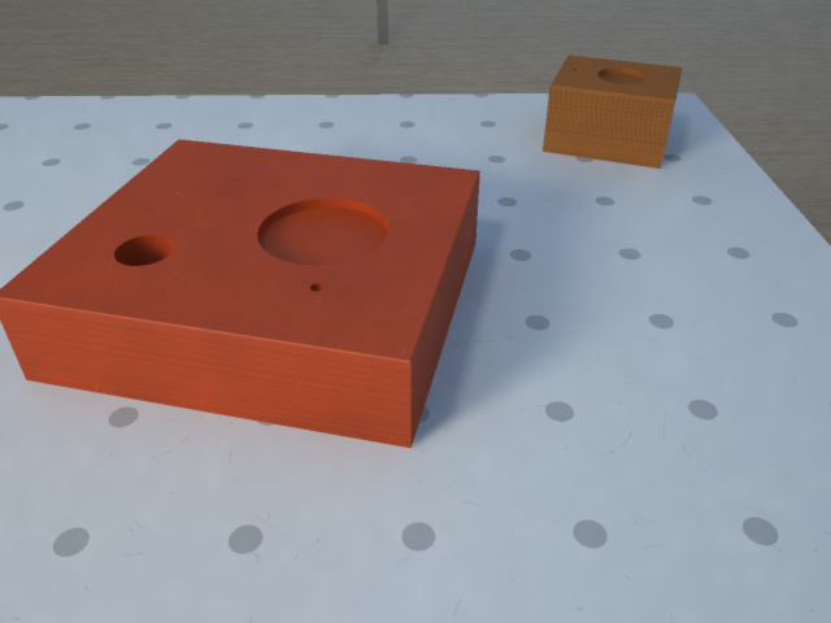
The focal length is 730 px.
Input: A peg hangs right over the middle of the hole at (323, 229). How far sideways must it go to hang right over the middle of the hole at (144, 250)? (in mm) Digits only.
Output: 72
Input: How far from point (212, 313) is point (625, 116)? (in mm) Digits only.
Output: 287
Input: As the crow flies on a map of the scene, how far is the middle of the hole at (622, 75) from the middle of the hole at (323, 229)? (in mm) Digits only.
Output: 247
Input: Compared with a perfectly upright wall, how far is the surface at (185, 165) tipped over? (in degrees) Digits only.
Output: 90
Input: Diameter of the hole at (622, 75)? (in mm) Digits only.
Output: 29
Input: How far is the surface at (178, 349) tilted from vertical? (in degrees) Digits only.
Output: 0
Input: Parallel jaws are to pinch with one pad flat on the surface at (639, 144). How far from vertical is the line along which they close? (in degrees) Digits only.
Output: 90
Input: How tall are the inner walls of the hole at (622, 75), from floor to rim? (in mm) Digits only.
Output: 4
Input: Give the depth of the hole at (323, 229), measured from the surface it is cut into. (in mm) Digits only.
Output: 5
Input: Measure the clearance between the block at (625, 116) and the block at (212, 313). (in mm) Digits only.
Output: 121
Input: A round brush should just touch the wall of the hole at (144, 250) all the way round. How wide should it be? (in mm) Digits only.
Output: 23
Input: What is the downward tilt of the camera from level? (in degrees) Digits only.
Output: 37
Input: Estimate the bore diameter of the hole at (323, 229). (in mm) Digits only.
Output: 55
